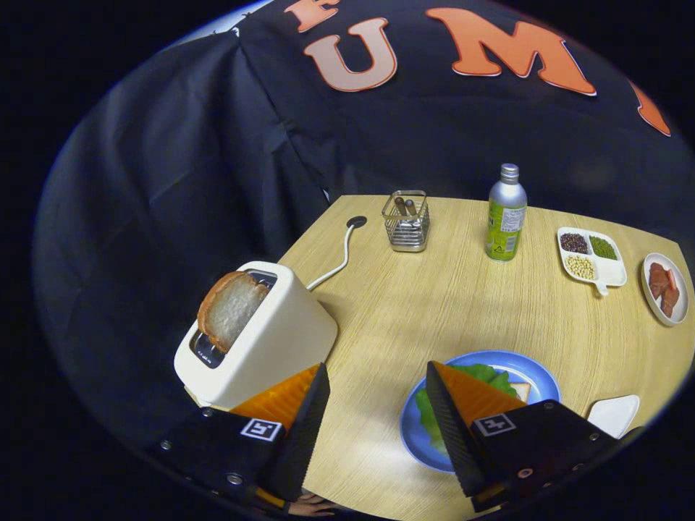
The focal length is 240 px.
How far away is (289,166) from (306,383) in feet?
3.22

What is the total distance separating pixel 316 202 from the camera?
103.9cm

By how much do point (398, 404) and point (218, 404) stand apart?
0.23 m

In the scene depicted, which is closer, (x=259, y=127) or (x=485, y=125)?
(x=485, y=125)

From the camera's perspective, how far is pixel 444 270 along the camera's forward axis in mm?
415

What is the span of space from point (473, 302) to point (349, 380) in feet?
0.80

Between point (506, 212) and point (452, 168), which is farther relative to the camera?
point (452, 168)

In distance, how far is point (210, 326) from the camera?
213mm

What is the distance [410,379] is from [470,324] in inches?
5.24

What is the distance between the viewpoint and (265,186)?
35.33 inches

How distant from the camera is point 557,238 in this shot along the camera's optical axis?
356 mm

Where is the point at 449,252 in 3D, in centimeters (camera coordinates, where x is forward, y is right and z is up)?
(44.1, 20.1, 1.9)

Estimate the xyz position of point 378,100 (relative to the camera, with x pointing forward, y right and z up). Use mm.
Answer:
(555, 74, 554)

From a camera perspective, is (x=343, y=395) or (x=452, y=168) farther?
(x=452, y=168)

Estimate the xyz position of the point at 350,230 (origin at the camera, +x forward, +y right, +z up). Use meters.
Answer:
(0.602, 0.005, 0.088)

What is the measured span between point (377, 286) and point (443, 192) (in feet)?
1.56

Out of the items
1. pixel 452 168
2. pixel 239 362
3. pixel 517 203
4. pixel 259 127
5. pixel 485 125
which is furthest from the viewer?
pixel 259 127

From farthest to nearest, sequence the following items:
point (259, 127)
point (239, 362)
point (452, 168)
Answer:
point (259, 127)
point (452, 168)
point (239, 362)

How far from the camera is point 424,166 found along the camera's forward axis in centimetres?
67.2

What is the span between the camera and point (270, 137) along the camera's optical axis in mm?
803

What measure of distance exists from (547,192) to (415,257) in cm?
43.7

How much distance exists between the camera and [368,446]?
21.9 centimetres

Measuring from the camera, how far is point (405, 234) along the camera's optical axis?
1.482 ft
